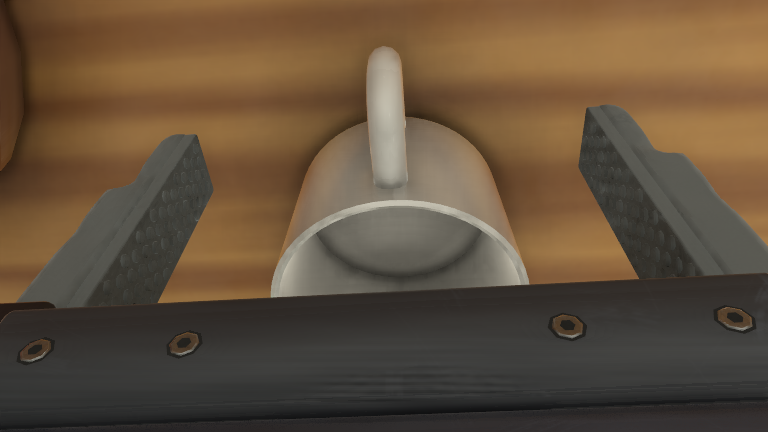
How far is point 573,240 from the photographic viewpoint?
0.852 feet

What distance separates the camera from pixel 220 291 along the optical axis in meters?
0.281

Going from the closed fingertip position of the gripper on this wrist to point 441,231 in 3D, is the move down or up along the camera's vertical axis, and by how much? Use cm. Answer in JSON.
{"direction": "down", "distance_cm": 2.6}

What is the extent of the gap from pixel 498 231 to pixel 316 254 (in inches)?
3.86

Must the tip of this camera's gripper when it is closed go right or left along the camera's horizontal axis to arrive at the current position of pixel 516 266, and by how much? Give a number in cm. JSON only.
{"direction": "right", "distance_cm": 4.2}

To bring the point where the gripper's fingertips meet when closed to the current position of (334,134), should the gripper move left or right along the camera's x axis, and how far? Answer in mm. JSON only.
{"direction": "left", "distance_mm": 22}

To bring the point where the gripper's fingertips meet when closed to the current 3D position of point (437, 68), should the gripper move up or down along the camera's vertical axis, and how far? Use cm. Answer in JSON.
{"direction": "up", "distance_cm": 3.8}

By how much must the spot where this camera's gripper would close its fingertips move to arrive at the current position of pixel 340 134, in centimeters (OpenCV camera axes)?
(-1.9, -1.4, 6.1)

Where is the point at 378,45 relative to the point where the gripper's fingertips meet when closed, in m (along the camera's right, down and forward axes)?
(-0.004, -0.045, 0.045)

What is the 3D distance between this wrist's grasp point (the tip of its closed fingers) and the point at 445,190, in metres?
0.025

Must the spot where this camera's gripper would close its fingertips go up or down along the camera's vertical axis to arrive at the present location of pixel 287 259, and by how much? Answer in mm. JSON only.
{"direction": "down", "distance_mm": 34}

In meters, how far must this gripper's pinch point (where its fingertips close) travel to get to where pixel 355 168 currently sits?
0.029

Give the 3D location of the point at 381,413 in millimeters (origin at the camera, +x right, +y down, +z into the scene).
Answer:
(0, 23, 64)

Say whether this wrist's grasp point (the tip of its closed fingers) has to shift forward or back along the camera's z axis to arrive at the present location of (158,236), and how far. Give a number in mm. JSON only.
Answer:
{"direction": "back", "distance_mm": 30}

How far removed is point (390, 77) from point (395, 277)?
0.412 feet

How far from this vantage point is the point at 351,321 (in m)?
0.074

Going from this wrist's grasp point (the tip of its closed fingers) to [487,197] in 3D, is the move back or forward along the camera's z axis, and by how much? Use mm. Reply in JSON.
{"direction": "forward", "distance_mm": 28}

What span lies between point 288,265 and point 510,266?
3.26 inches

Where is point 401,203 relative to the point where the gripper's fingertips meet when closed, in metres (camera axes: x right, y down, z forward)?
(0.004, 0.016, 0.004)

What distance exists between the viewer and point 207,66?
214 millimetres
